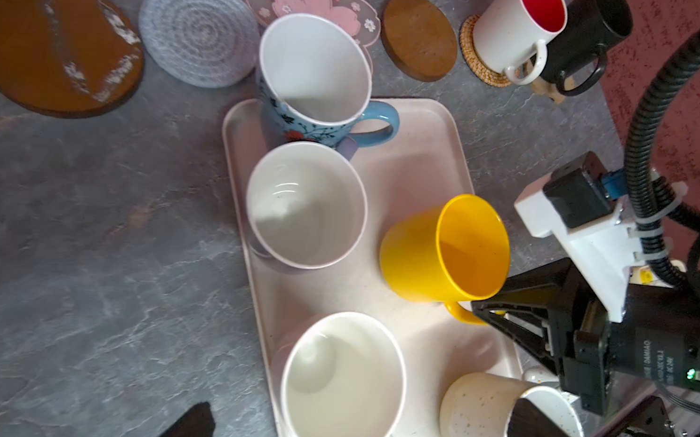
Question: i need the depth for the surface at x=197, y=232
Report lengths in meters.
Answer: 0.279 m

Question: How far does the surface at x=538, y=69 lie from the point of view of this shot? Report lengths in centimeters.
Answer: 40.0 cm

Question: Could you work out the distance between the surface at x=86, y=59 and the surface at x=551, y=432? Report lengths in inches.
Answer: 14.6 in

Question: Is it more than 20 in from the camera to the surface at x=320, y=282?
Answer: Nope

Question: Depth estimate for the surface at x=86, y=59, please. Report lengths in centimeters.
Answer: 27.2 cm

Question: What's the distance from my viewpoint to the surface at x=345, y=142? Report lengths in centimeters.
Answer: 26.3 cm

